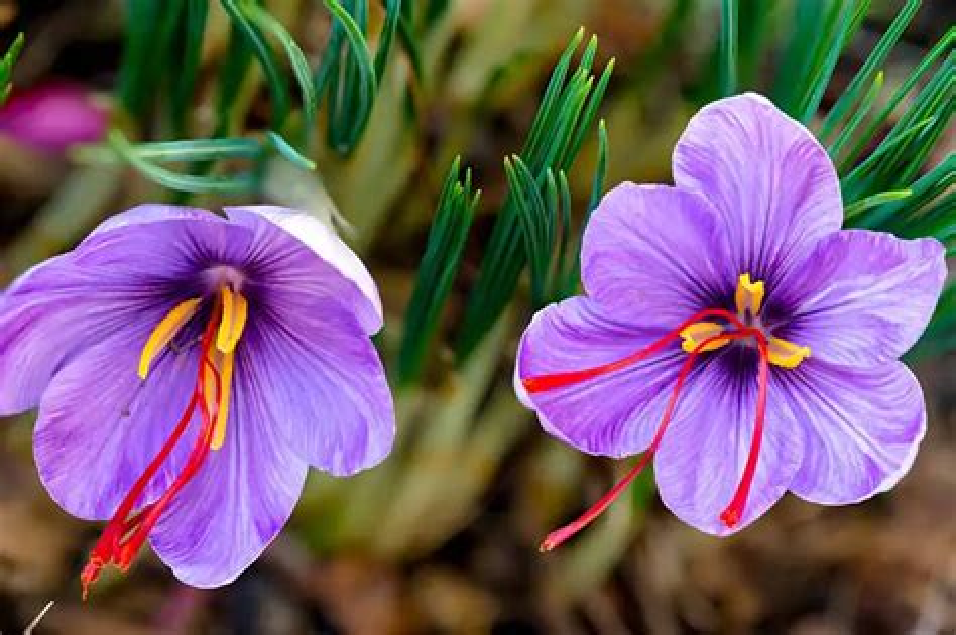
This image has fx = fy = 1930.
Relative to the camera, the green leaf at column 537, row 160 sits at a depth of 266 millimeters.
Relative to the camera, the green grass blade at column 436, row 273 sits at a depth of 277 millimeters.
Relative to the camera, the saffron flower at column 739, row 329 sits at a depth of 265 millimeters.
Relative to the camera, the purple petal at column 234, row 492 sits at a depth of 260 millimeters.
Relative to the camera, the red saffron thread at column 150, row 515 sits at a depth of 249 millimeters.
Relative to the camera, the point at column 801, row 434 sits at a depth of 262 millimeters.
